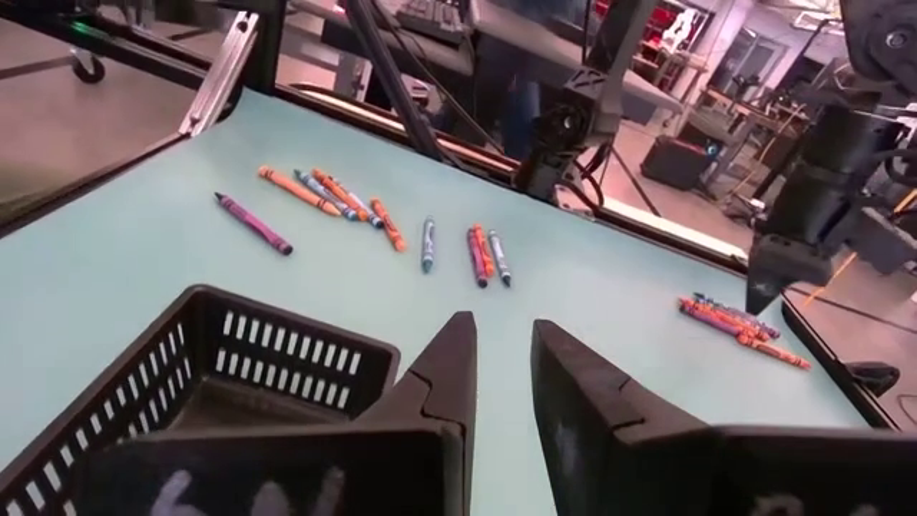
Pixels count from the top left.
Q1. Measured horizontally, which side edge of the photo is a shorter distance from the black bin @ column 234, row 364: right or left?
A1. left

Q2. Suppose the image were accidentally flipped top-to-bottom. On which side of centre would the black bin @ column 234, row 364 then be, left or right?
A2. left

